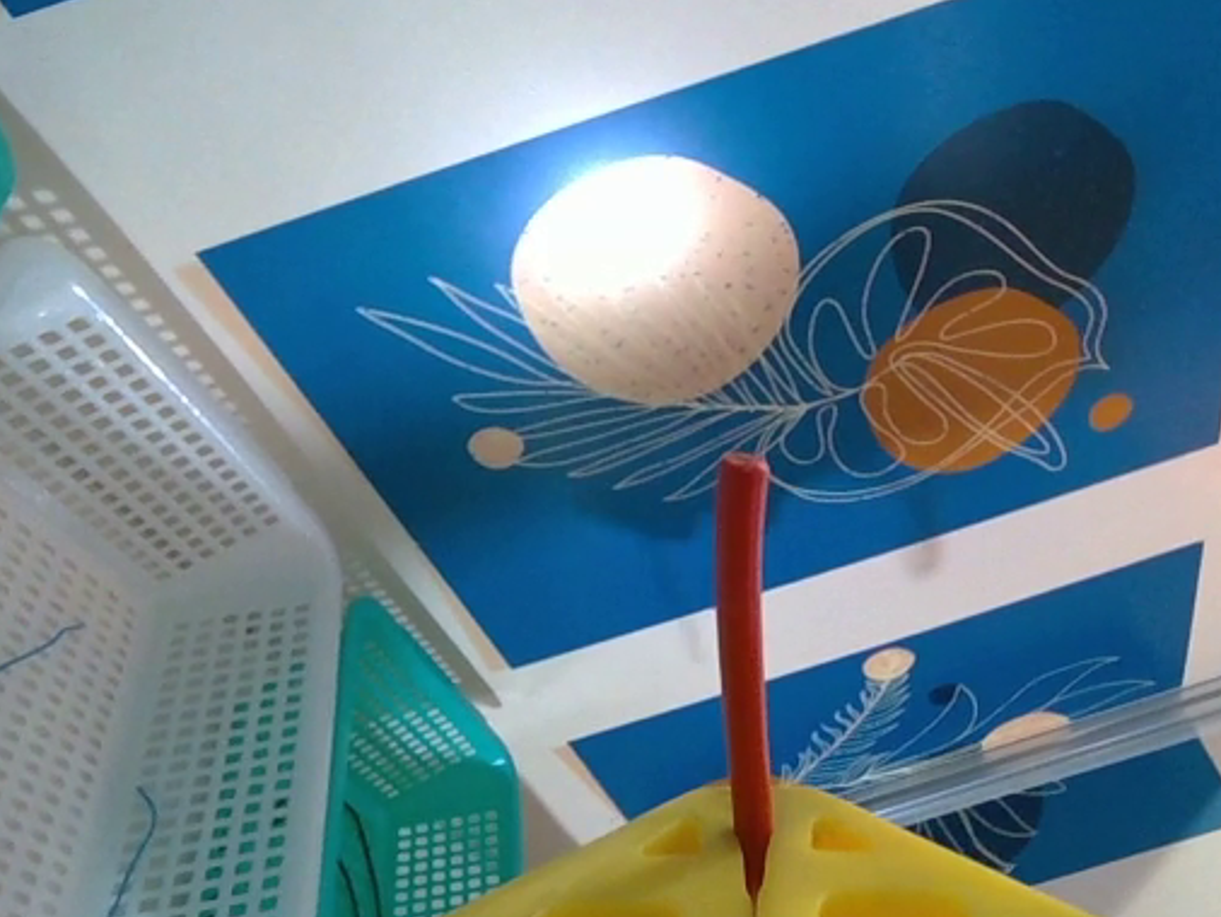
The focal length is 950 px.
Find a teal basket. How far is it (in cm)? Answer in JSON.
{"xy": [428, 833], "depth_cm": 74.7}
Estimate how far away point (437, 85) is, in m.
0.469
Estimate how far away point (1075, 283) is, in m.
0.633
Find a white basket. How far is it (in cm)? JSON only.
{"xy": [126, 520], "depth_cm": 52.6}
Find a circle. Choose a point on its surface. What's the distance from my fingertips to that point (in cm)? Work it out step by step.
Where the fingertips would meet: pixel (758, 841), depth: about 9.4 cm
Circle: pixel (657, 266), depth: about 56.3 cm
Forward = object depth - fingertip depth = 56.3 - 9.4 = 46.9 cm
Right of the fingertips: about -5.2 cm
Down from the fingertips: about -16.6 cm
Distance = sqrt(forward^2 + right^2 + down^2) = sqrt(46.9^2 + (-5.2)^2 + (-16.6)^2) = 50.0 cm
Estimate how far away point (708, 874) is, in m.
0.075
